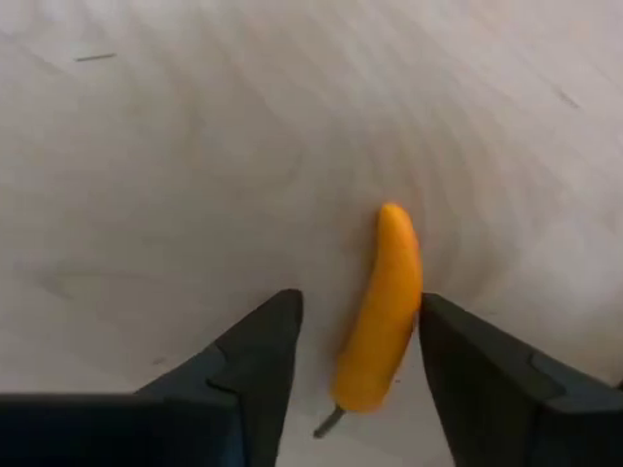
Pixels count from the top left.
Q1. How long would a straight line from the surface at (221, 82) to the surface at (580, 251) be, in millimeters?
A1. About 97 millimeters

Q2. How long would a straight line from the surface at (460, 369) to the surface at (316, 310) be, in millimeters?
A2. About 38 millimeters

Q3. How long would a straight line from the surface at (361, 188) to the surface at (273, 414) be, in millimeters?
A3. About 50 millimeters

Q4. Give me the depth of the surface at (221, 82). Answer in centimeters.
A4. About 8.3 centimeters

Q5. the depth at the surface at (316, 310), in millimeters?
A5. About 106 millimeters

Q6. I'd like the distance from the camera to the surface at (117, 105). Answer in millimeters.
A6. About 83 millimeters

